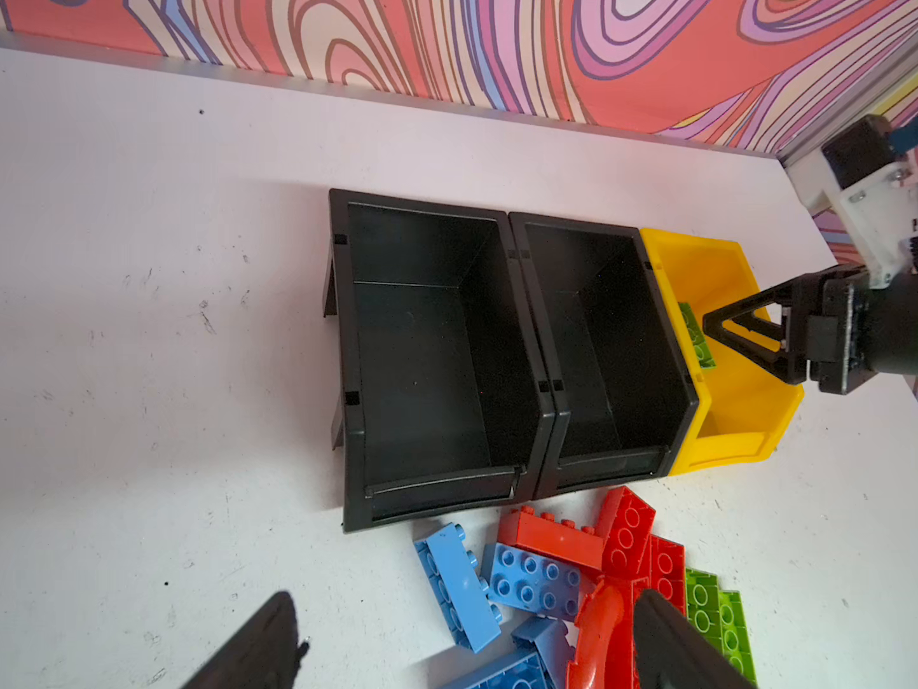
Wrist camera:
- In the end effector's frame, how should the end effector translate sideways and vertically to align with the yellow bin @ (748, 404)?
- Right: 0.260 m and down: 0.110 m
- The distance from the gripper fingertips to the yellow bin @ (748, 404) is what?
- About 0.393 m
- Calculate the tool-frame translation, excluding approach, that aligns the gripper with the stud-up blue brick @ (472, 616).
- Right: 0.005 m and down: 0.142 m
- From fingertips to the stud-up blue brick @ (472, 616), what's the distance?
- About 0.174 m
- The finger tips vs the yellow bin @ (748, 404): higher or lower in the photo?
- Lower
